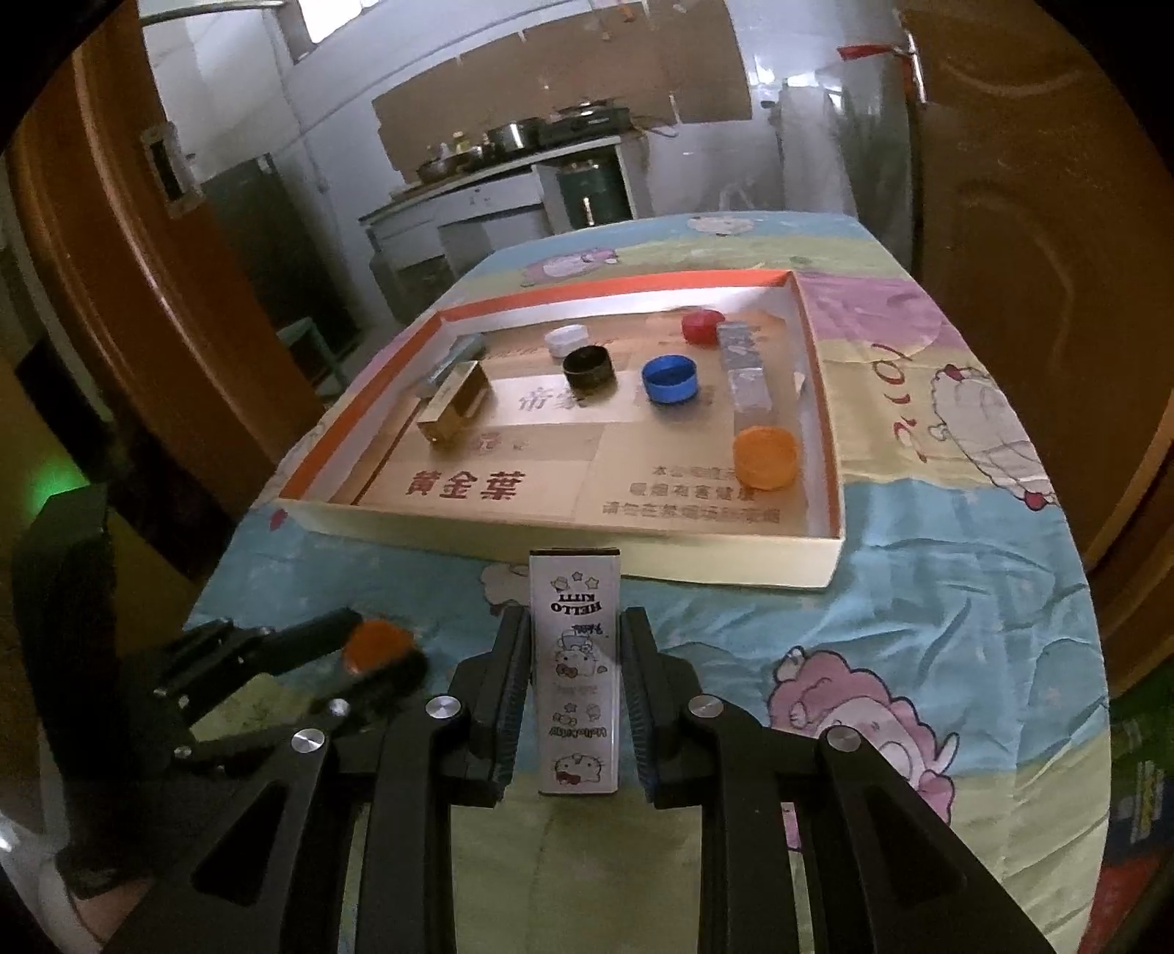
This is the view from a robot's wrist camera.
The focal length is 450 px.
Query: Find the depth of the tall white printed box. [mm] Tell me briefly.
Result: Its depth is about 123 mm.
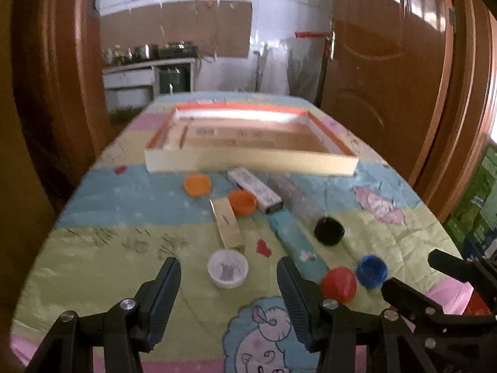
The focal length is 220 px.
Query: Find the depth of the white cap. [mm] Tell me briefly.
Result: Its depth is about 166 mm.
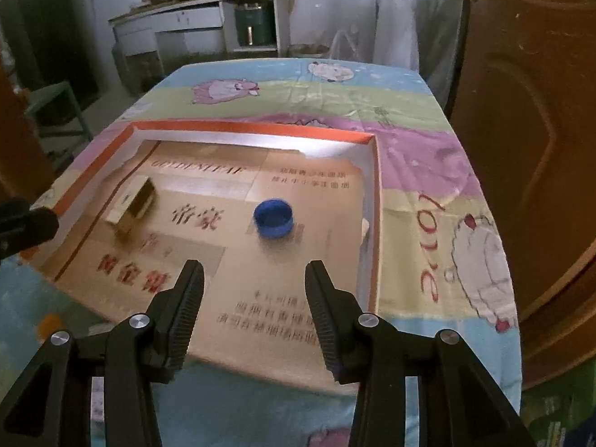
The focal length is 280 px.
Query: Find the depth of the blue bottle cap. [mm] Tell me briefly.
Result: Its depth is about 217 mm.
